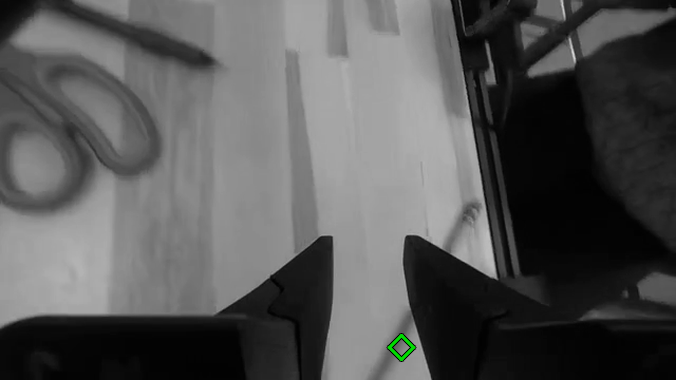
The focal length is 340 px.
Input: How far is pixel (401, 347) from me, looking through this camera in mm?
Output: 201 mm
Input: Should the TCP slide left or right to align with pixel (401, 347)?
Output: right
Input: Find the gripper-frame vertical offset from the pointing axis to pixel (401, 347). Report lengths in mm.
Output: 99 mm down
